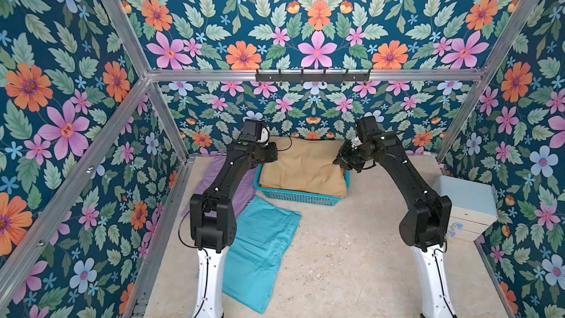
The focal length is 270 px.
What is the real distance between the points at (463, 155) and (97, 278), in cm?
135.2
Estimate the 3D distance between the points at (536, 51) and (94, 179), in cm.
130.2
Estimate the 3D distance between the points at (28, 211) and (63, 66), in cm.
34.9
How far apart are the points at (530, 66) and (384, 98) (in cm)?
43.3
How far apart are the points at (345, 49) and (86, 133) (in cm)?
81.2
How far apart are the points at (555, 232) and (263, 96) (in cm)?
100.1
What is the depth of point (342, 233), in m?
0.974
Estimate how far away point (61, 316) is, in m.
0.644
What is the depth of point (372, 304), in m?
0.828
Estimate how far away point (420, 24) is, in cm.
83.7
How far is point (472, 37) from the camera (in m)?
0.867
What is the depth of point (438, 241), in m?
0.644
